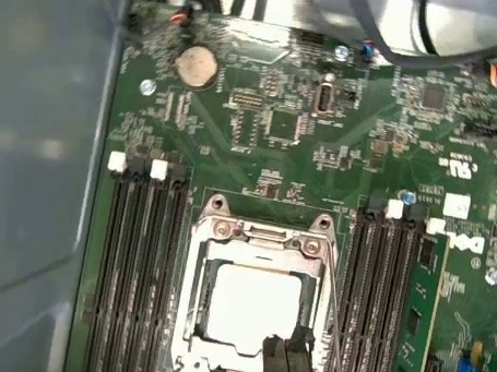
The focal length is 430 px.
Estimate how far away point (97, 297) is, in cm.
22.2
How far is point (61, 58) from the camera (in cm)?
16.8
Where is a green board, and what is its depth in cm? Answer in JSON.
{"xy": [283, 129], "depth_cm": 22.6}
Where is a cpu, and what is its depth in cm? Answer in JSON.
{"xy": [252, 307], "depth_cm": 21.8}
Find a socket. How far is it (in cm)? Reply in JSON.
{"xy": [261, 236], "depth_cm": 22.0}
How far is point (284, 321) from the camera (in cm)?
21.8
